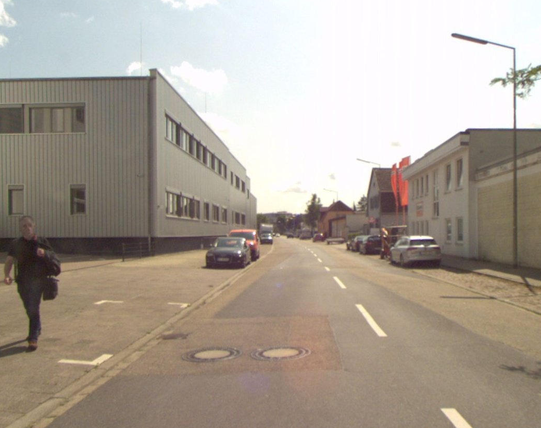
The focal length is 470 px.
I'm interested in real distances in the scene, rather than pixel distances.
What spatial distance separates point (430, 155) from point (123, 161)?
18368mm

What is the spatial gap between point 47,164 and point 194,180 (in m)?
11.0

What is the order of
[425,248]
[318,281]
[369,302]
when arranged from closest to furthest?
1. [369,302]
2. [318,281]
3. [425,248]

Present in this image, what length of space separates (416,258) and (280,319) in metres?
13.4

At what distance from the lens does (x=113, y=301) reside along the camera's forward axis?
11.6 m

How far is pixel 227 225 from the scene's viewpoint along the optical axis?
172ft

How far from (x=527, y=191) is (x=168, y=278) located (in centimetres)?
1366

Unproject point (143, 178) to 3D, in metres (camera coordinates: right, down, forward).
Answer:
(-7.36, -2.00, 28.30)

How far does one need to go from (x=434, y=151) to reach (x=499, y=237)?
30.0 feet

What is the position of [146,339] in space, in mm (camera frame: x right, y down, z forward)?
(-2046, 2089, 7861)

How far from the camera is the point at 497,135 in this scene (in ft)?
75.0

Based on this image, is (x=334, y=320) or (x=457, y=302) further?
(x=457, y=302)

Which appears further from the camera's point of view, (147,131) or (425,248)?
(147,131)

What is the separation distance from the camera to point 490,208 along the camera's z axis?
21.0 metres

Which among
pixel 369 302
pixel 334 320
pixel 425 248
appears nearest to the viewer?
pixel 334 320

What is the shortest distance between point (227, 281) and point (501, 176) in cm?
1241

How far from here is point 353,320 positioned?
8.84 m

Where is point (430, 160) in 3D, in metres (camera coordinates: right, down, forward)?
(9.84, -3.19, 28.66)

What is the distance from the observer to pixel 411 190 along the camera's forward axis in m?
35.9

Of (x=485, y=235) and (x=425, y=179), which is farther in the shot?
(x=425, y=179)

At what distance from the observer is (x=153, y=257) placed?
2723cm

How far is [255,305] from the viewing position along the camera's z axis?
11190 mm

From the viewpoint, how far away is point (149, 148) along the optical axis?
28341mm
